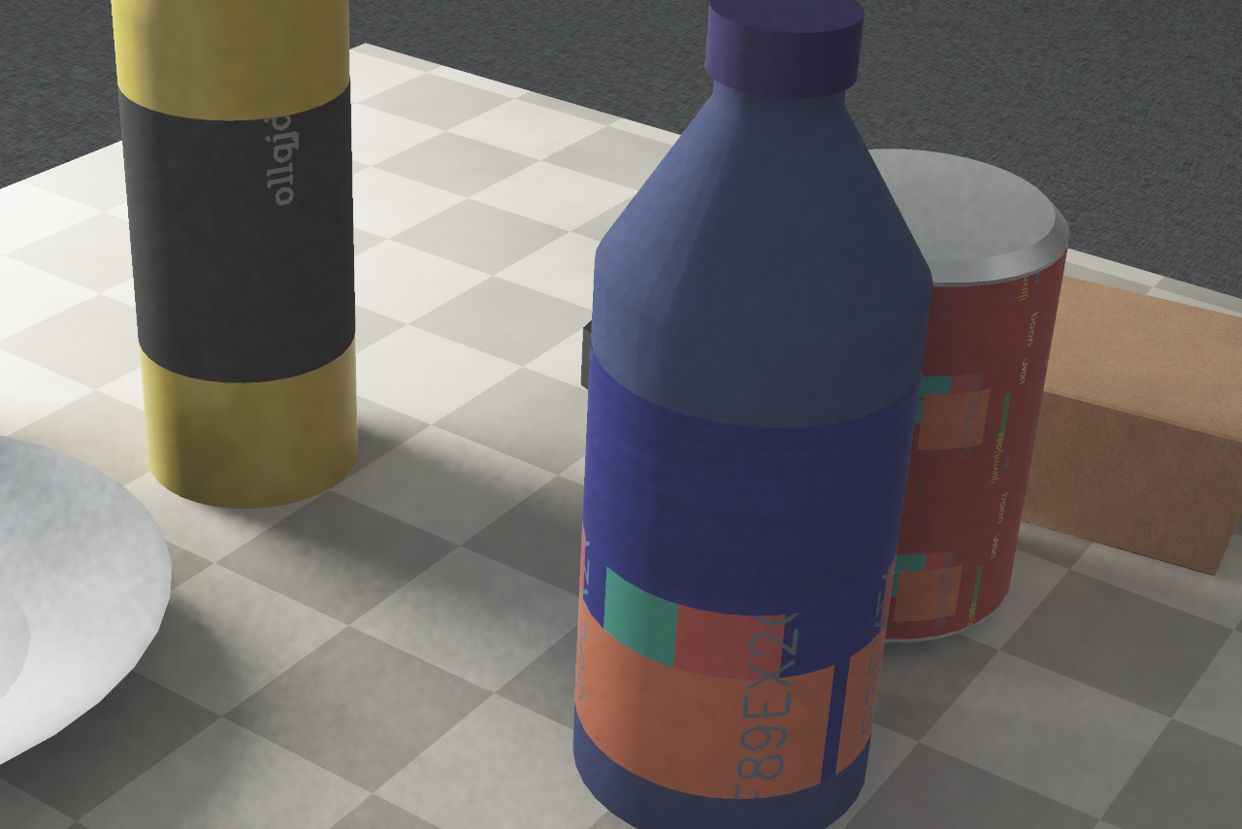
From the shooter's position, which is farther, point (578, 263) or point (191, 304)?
point (578, 263)

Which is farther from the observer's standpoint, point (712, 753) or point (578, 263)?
point (578, 263)

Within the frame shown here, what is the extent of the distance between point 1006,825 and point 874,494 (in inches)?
3.83

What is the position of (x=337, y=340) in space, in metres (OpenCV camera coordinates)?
(-0.078, -0.020, 0.557)

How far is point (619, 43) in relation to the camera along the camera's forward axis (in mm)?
3027

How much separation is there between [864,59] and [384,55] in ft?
7.265

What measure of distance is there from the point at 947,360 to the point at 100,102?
241.6 centimetres

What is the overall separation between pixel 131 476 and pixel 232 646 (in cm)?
8.9

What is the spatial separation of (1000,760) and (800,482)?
4.66 inches

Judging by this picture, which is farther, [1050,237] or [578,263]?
[578,263]

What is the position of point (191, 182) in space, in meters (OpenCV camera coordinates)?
(-0.109, -0.059, 0.517)

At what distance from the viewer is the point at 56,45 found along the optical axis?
2.910m

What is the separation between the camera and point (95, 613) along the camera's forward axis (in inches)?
19.63

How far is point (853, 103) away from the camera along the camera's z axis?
2.857m

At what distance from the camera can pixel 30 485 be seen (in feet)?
1.770

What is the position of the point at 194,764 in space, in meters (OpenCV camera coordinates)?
(-0.099, 0.081, 0.471)

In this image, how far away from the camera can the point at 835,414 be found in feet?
1.315

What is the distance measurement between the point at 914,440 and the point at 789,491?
0.089m

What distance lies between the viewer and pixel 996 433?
494 mm

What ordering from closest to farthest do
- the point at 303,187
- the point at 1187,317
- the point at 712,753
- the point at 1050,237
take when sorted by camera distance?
the point at 712,753 < the point at 1050,237 < the point at 303,187 < the point at 1187,317

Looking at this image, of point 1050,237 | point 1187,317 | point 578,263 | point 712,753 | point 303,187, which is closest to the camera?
point 712,753

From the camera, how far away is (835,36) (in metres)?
0.383

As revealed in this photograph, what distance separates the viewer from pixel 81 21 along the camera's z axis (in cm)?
299.8
